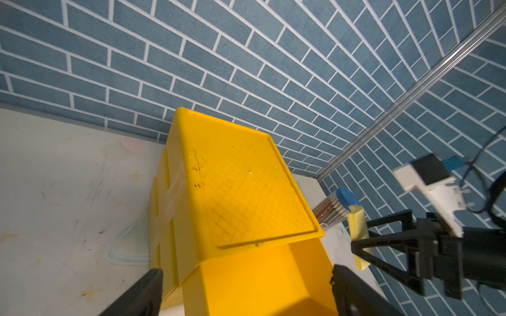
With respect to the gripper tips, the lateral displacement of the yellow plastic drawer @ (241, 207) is 7 millimeters left.
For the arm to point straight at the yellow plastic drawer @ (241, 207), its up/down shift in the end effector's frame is 42 millimeters down.
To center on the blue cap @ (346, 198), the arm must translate right.
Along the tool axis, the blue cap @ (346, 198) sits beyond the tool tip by 287 millimeters.
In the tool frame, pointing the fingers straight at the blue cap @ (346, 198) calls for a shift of 240 millimeters right and 163 millimeters down.
